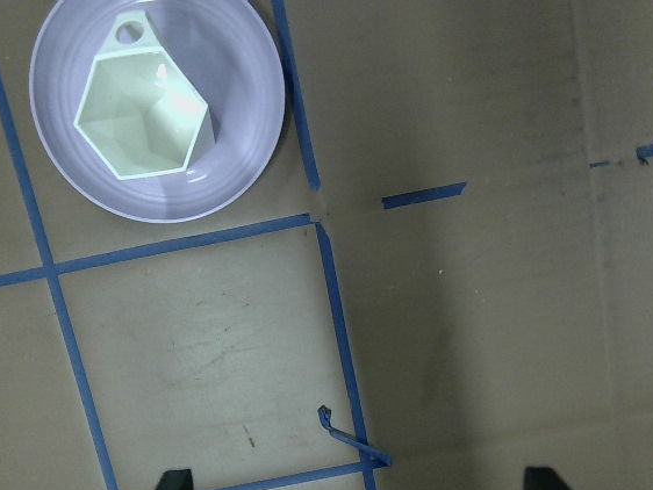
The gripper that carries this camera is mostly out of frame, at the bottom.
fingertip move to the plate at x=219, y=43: Left by 9 cm, then up by 22 cm, then forward by 30 cm
